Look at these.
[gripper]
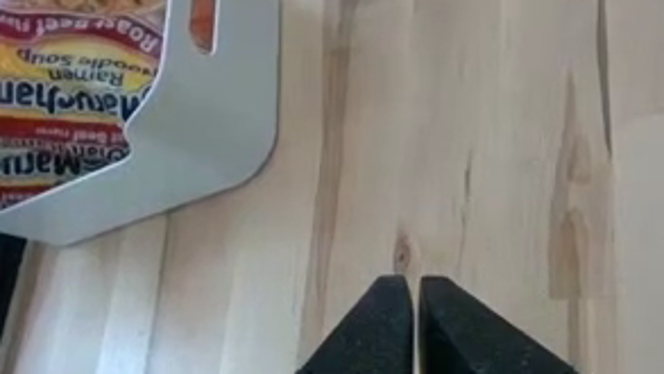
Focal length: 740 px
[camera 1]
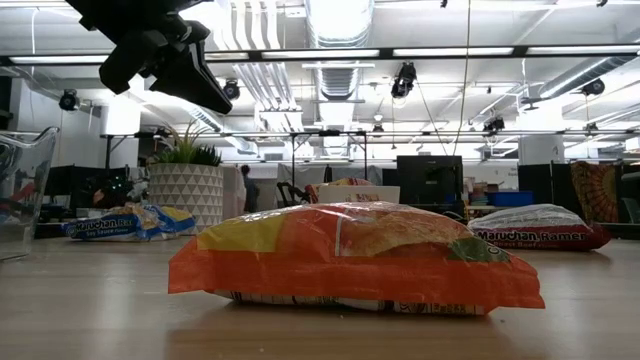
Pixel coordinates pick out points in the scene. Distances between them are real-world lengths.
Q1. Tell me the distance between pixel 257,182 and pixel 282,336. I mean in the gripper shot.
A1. 3 inches

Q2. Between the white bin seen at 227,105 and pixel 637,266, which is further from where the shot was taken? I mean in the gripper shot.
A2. the white bin seen at 227,105

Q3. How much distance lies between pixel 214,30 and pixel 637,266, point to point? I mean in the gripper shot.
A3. 8 inches

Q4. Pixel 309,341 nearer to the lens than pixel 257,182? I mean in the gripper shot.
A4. yes

